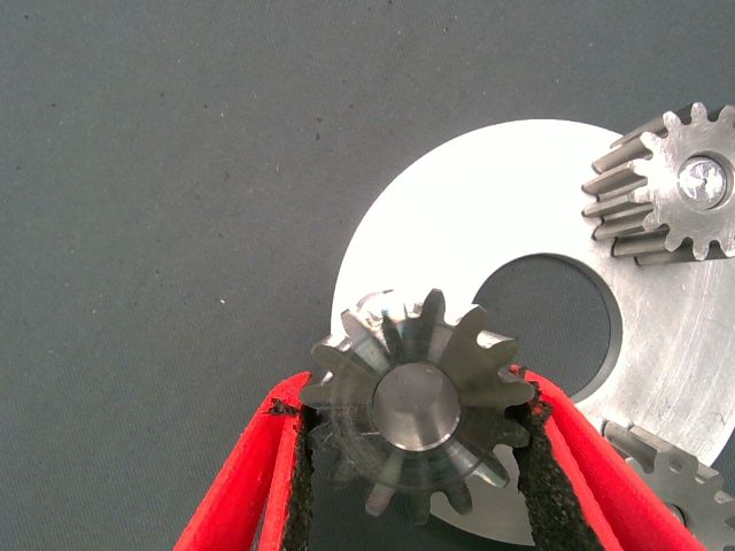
viewer distance to the round plate at pixel (459, 207)	0.14 m
deeper object, pixel (633, 527) vs pixel (654, 136)	Pixel (654, 136)
camera depth of the gear at pixel (420, 413)	0.08 m
depth to pixel (366, 240)	0.14 m
pixel (631, 51) depth estimate	0.15 m
